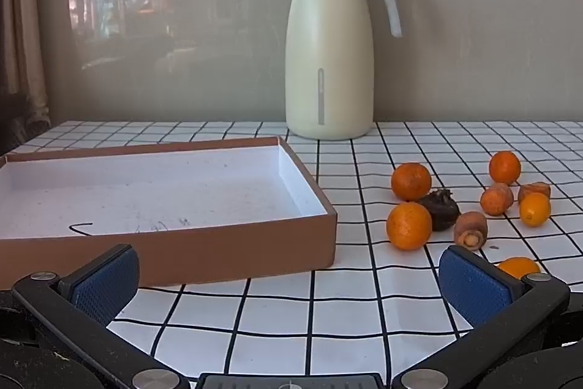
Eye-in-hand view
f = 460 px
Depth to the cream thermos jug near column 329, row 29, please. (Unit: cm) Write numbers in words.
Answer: Sixty-three centimetres
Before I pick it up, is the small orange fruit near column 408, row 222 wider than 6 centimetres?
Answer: Nope
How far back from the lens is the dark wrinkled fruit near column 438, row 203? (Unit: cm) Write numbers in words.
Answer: Forty centimetres
